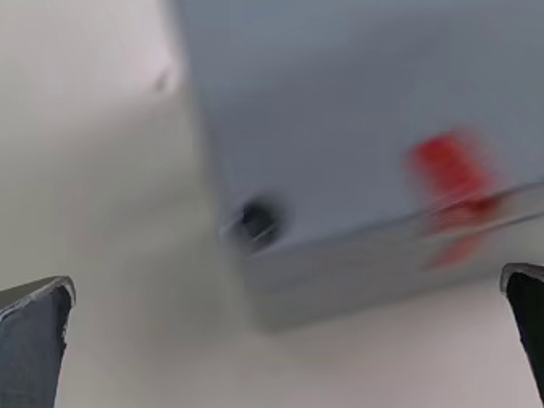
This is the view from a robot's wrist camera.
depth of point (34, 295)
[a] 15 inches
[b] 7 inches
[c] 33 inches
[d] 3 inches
d
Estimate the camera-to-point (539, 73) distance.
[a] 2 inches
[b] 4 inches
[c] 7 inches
b
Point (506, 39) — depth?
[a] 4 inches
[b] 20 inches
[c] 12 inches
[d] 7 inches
a
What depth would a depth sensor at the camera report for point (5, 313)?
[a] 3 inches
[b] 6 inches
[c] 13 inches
a
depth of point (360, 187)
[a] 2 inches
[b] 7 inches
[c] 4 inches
c
